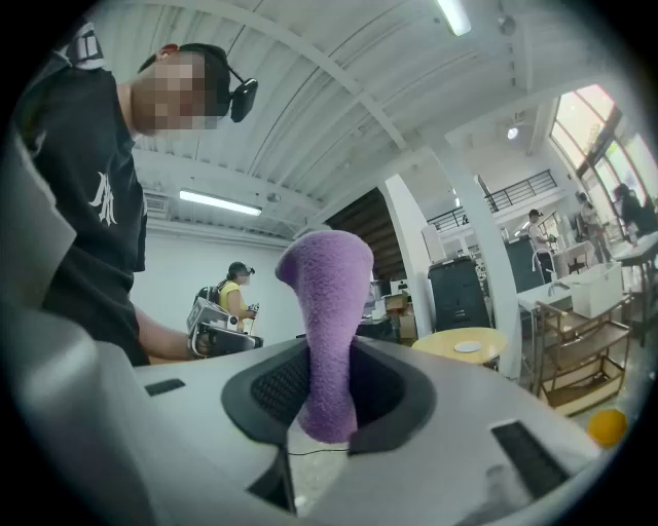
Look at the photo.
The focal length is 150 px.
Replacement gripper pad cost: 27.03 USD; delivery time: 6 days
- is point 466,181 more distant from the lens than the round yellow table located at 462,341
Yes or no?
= yes
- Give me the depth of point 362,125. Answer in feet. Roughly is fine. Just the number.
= 5
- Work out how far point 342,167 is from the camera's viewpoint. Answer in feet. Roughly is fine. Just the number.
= 7
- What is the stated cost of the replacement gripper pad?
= 27.03 USD
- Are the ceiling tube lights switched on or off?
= The ceiling tube lights are switched on.
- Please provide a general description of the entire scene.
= A gripper holds a fuzzy purple object in the foreground of a bright, white-walled indoor space with a ribbed ceiling. A person in a dark shirt and cap stands close by on the left, and another person in a yellow top is visible farther back. On the right are several more people, furniture and large windows.
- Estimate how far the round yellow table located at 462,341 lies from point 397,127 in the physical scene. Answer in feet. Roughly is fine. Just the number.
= 7
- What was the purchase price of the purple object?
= The photo does not show this.
